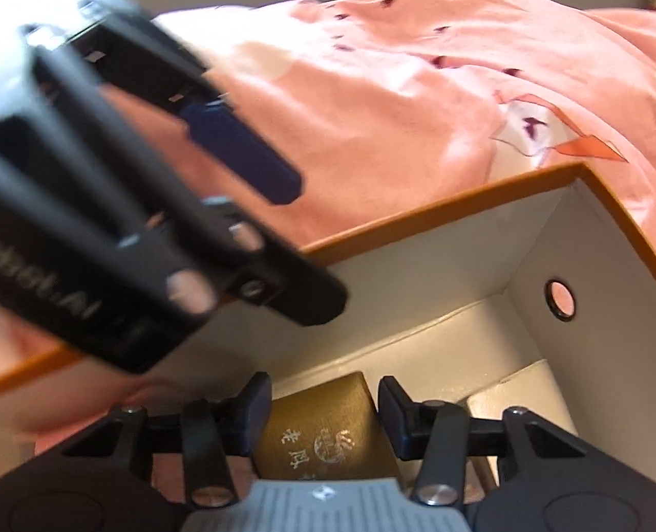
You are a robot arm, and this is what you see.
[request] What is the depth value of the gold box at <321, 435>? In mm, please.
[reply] 154 millimetres
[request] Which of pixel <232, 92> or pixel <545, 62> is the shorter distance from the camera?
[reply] pixel <232, 92>
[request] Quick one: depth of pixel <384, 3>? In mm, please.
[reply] 340 millimetres
